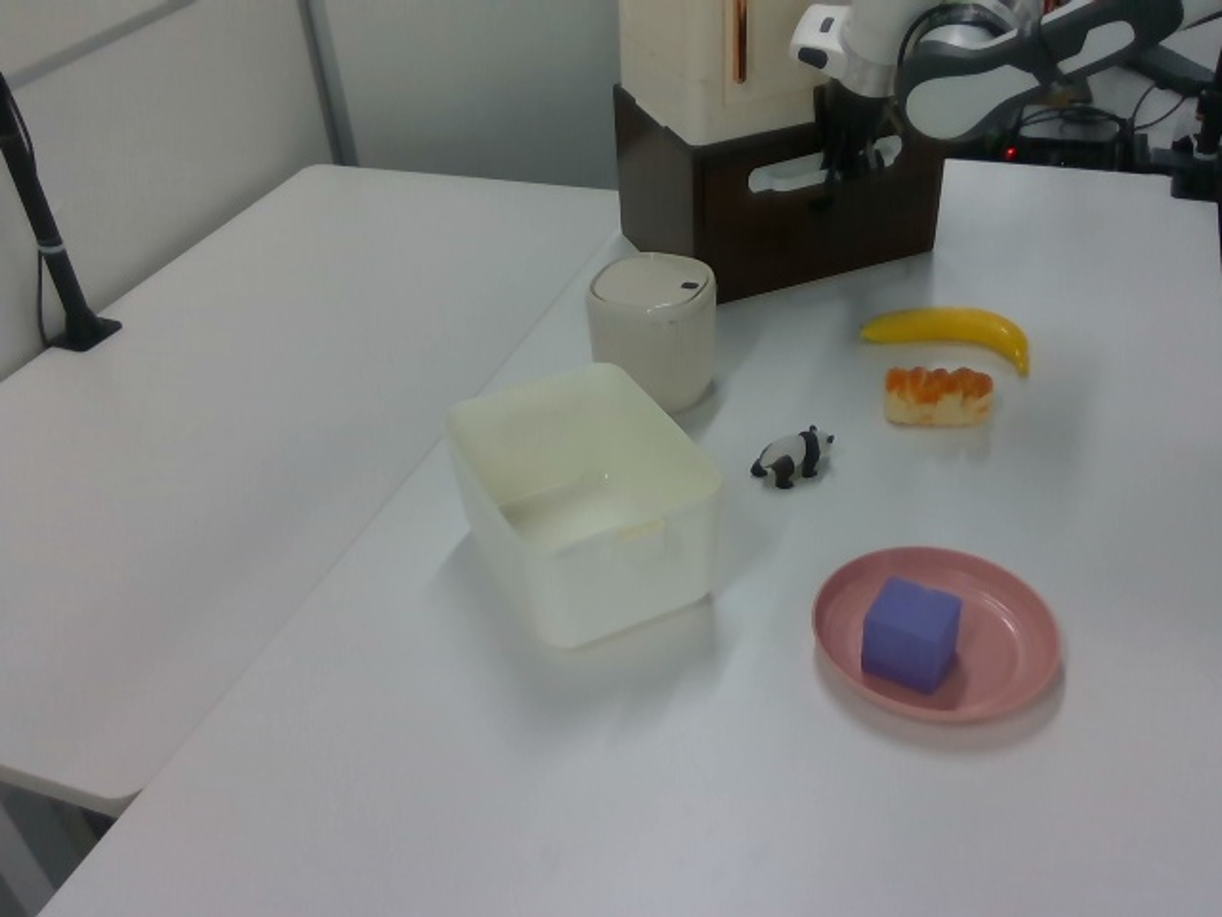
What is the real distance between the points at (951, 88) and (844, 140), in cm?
26.0
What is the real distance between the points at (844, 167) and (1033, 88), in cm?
32.7
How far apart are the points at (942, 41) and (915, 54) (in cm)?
2.7
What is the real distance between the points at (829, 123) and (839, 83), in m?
0.093
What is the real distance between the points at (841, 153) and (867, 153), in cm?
4.4
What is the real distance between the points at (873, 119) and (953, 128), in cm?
18.9
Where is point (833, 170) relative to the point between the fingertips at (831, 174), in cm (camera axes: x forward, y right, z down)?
-2.9, -0.3, 0.3
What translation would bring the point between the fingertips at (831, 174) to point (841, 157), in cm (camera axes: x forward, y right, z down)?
-6.2, -0.1, -0.5
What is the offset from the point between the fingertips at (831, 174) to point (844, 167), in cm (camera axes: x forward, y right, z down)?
-6.3, 0.3, 0.7
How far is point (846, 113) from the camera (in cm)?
125.8
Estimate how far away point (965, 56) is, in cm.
104.5
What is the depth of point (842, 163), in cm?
135.2
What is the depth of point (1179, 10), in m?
0.942
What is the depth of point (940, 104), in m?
1.068
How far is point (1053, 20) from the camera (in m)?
0.990
